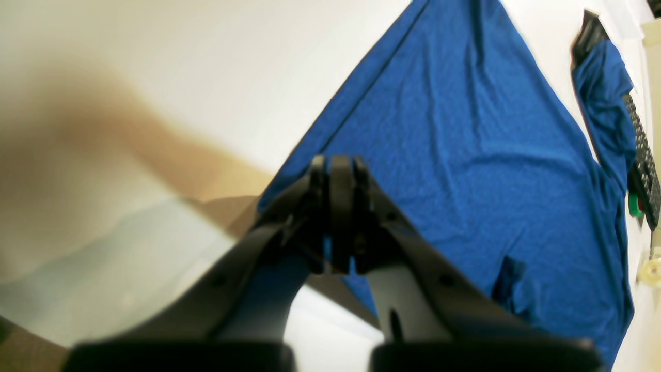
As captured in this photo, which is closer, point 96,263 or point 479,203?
point 96,263

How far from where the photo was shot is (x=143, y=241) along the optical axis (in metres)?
0.164

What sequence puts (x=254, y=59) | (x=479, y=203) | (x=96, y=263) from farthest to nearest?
1. (x=479, y=203)
2. (x=254, y=59)
3. (x=96, y=263)

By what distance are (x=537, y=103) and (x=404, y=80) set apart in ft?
0.730

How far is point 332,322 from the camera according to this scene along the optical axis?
0.705 feet

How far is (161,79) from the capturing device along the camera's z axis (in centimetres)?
17.4

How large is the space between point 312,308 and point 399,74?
218mm

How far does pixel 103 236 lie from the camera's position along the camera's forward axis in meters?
0.155

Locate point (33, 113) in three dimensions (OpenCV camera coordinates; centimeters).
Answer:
(-16.1, -4.0, 14.6)

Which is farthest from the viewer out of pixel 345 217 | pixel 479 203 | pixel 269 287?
pixel 479 203

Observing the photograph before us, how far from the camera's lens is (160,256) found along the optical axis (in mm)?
168

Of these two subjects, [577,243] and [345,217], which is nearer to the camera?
[345,217]

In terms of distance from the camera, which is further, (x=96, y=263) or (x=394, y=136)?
(x=394, y=136)

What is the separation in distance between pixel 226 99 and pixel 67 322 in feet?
0.509

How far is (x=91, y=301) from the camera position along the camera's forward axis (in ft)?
0.495

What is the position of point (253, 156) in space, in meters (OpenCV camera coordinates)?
(-0.058, -0.023, 0.197)

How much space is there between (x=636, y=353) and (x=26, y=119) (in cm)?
89.6

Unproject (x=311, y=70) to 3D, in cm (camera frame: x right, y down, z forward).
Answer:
(-1.9, -9.5, 22.3)

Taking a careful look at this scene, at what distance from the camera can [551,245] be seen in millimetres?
361

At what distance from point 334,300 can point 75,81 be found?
21.5 centimetres

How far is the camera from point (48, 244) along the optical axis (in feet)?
0.475

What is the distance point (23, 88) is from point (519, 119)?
1.445ft

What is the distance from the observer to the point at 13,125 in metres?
0.142
